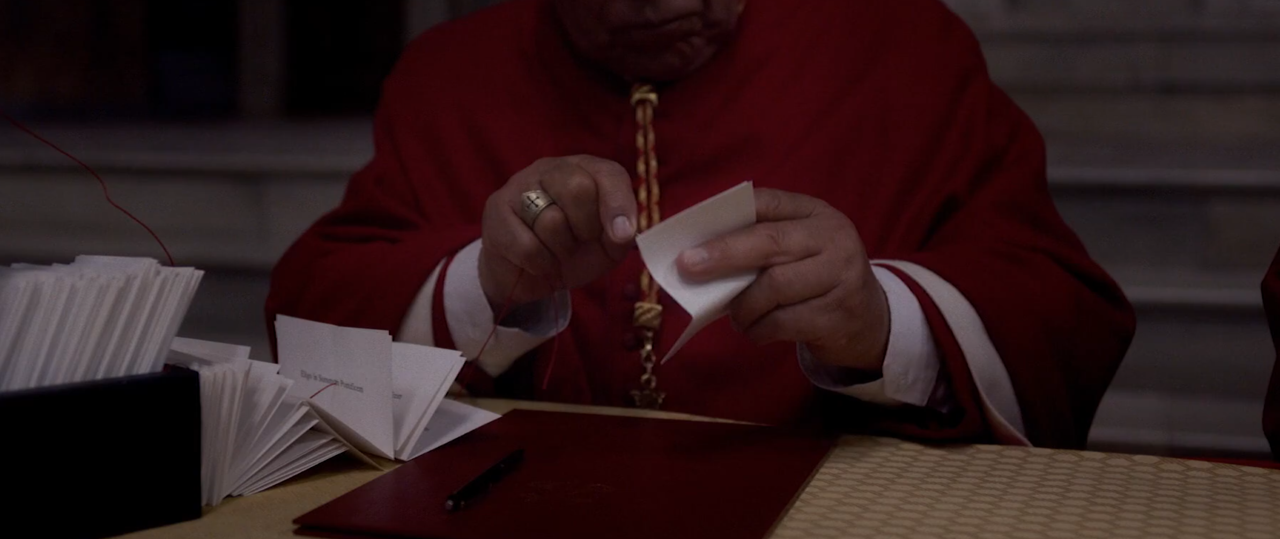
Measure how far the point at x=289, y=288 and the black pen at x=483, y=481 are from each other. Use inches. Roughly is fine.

25in.

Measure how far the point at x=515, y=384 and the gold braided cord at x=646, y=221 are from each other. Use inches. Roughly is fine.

8in.

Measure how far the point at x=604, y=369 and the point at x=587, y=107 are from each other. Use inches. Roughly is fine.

11in.

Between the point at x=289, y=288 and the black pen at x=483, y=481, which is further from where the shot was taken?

The point at x=289, y=288.

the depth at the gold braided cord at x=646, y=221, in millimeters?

1873mm.

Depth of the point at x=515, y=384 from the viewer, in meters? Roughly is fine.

1.87m.

